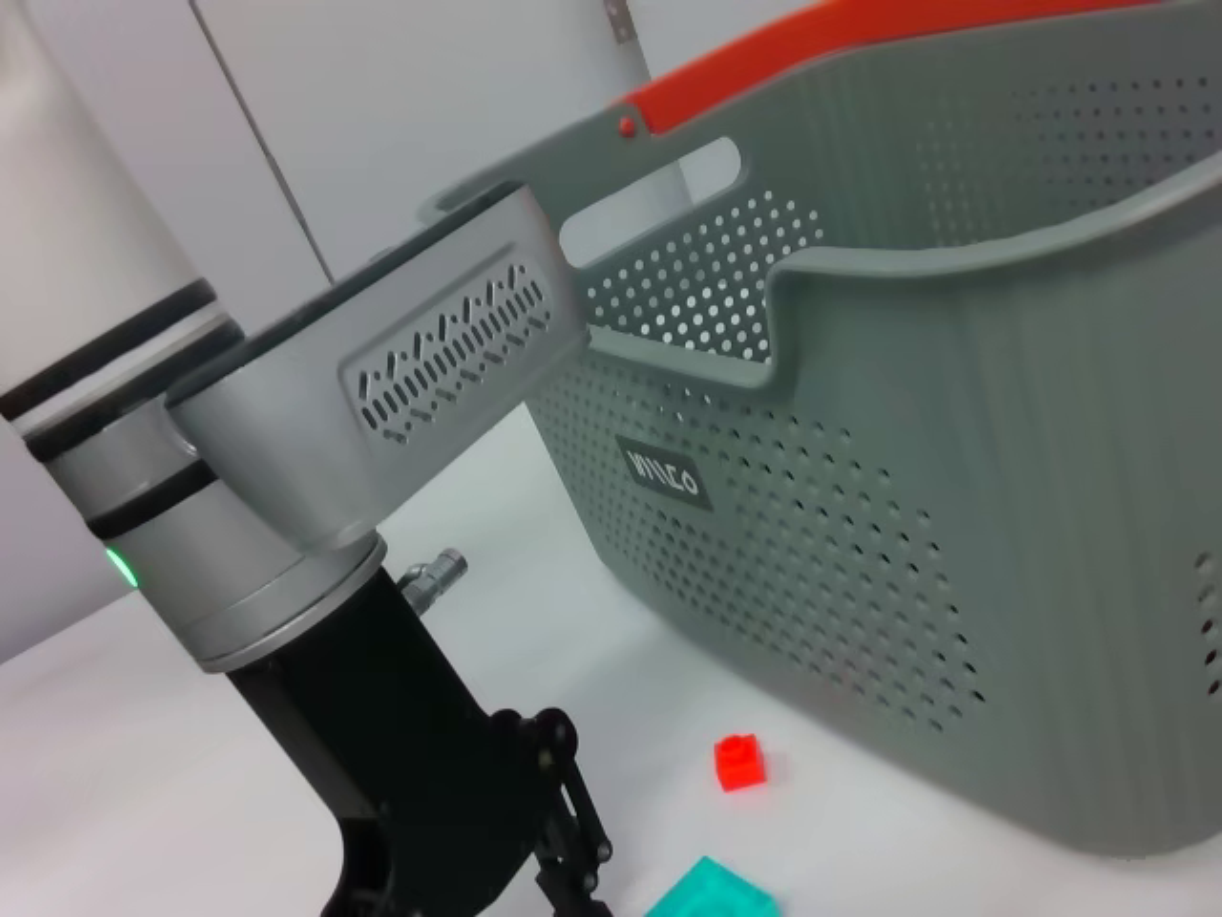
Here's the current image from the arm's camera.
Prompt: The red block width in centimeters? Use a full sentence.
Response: To fit around the red block, the fingers should spread 1.8 centimetres.

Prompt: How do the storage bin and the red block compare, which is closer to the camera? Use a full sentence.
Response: Comparing how far the storage bin and the red block are from the camera, the nearer is the storage bin.

